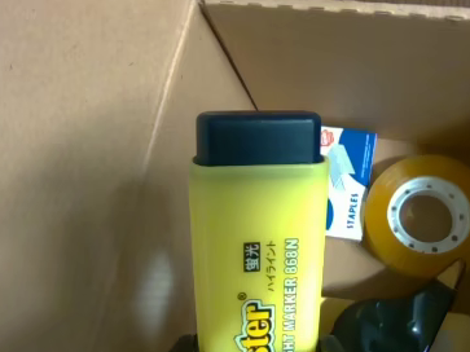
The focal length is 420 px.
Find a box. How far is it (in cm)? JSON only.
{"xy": [347, 145], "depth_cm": 20.3}
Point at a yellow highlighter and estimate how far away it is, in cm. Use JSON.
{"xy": [258, 179], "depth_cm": 7.1}
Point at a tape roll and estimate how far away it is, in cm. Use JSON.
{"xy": [427, 177], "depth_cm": 19.2}
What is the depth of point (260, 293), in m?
0.08
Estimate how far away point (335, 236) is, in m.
0.20
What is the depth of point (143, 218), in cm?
13.6
